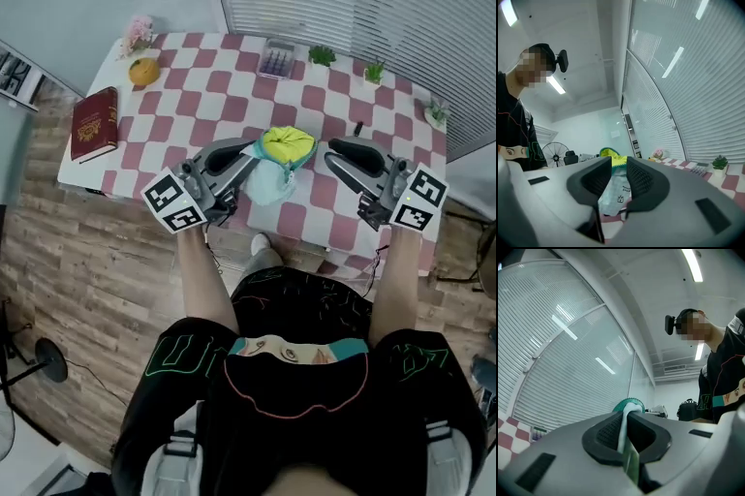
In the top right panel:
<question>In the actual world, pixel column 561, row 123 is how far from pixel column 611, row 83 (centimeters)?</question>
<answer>270.4 centimeters.</answer>
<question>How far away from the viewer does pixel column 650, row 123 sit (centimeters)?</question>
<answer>92.2 centimeters.</answer>
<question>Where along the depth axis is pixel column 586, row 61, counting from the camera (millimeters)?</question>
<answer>1598 millimeters.</answer>
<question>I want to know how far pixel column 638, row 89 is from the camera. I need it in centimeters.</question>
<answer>100.7 centimeters.</answer>
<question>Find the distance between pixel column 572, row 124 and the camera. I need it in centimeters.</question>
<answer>249.1 centimeters.</answer>
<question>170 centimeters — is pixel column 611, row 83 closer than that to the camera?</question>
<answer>Nope.</answer>
